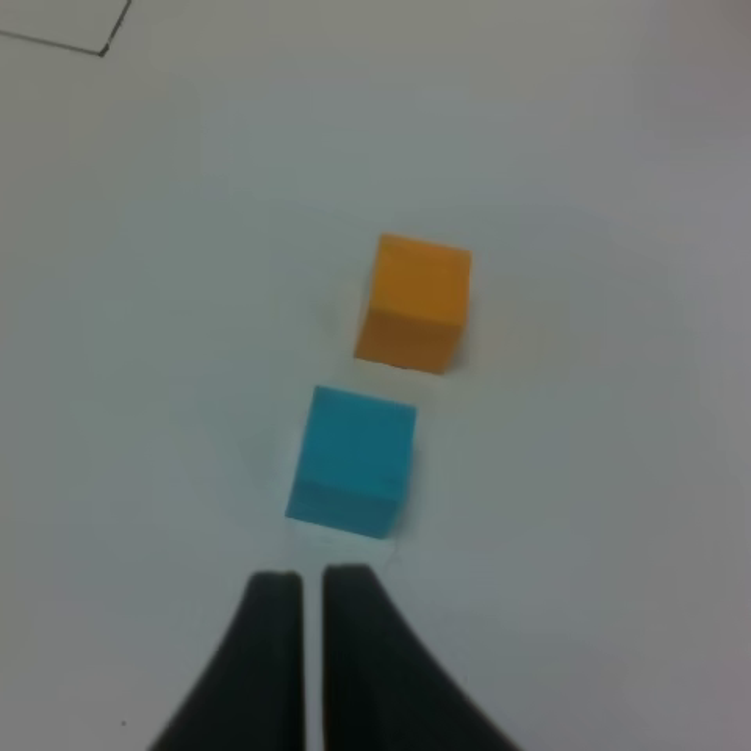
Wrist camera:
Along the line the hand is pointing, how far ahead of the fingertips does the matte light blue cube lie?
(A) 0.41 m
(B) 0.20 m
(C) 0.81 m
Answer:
B
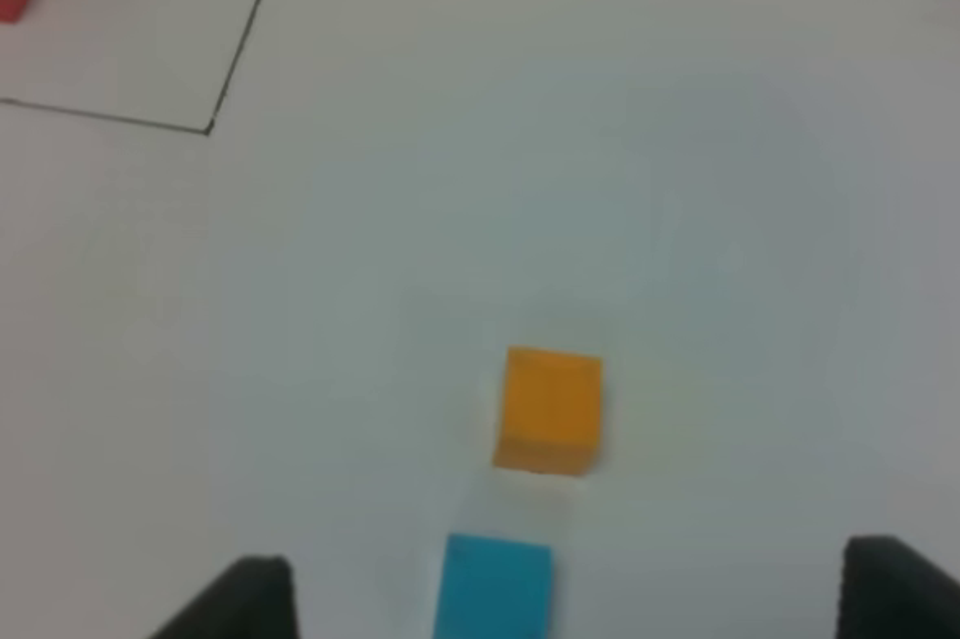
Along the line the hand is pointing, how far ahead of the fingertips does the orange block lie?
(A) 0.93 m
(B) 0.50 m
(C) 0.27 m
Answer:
C
